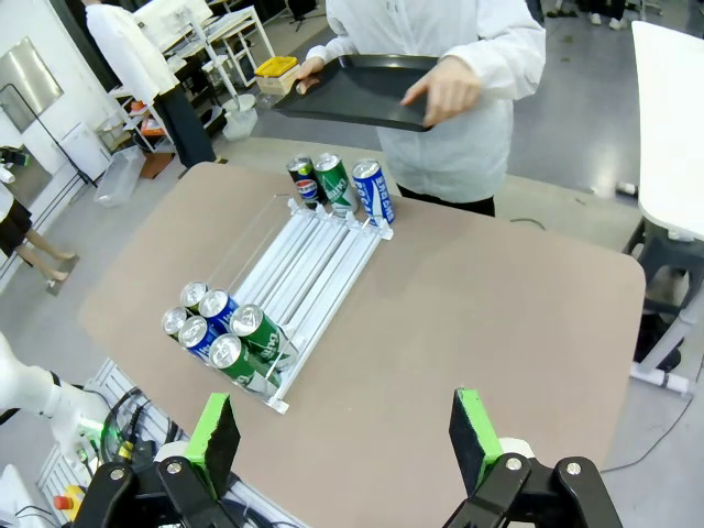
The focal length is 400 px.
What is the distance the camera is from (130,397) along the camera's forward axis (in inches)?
34.54

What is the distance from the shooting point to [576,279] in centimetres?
58.1

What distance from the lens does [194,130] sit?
2447 millimetres

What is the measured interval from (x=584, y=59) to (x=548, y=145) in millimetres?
1255

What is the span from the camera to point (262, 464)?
1.834 feet

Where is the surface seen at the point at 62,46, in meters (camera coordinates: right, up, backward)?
(-3.073, 2.407, -2.900)

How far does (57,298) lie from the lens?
2.574 m

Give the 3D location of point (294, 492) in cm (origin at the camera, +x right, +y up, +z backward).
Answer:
(-8.6, -31.7, -52.2)

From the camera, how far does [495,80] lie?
0.558m

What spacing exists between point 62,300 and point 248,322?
2.918 metres

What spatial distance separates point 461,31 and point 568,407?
645mm

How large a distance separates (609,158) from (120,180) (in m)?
3.473

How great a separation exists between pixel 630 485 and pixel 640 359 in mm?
505

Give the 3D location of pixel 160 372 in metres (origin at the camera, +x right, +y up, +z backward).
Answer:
(-0.384, -0.194, -0.717)

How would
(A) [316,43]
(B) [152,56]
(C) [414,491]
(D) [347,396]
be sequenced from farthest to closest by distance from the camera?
1. (A) [316,43]
2. (B) [152,56]
3. (D) [347,396]
4. (C) [414,491]

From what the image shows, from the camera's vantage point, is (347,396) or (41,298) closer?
(347,396)

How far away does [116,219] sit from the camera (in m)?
2.890

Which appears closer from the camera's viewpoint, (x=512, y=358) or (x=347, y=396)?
(x=512, y=358)

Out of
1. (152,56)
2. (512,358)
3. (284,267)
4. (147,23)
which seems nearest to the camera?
(512,358)

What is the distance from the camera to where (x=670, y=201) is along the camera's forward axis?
0.611 meters

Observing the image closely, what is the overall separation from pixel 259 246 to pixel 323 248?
0.157m

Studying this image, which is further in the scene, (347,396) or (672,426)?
(672,426)

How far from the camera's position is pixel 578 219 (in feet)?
5.511
